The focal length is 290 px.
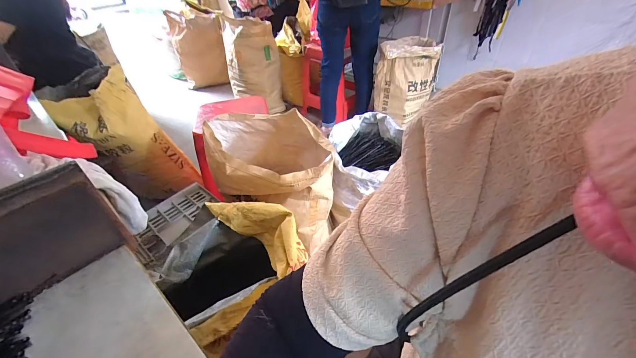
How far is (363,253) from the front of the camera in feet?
0.624

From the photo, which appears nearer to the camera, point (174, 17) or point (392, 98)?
point (392, 98)

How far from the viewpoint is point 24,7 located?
1.085 m

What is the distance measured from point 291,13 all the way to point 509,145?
270.5 cm

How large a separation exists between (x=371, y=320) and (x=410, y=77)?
71.43 inches

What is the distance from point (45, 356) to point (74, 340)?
2.3 centimetres

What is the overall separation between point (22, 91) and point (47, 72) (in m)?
0.946

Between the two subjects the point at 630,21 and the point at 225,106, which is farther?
the point at 630,21

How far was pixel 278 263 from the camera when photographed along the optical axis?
564mm

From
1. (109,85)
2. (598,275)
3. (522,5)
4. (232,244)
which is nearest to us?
(598,275)

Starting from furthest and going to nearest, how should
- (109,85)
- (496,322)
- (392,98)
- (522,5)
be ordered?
1. (522,5)
2. (392,98)
3. (109,85)
4. (496,322)

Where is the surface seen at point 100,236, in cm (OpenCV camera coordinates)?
(-26.5, 7.0, 34.9)

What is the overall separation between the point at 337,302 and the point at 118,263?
0.295 meters

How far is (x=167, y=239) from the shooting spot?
78.3 cm

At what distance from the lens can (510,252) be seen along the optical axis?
5.30 inches

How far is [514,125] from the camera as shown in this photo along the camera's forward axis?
14.7 centimetres

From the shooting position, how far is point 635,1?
6.027ft

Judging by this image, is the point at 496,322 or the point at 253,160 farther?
the point at 253,160

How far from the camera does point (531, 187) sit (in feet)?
0.448

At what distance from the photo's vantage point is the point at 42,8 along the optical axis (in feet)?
3.690

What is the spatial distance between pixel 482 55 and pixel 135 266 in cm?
286.3

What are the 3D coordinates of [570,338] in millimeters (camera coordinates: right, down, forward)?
(120, 76, 137)

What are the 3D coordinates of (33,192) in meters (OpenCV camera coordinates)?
(-0.291, 0.014, 0.293)
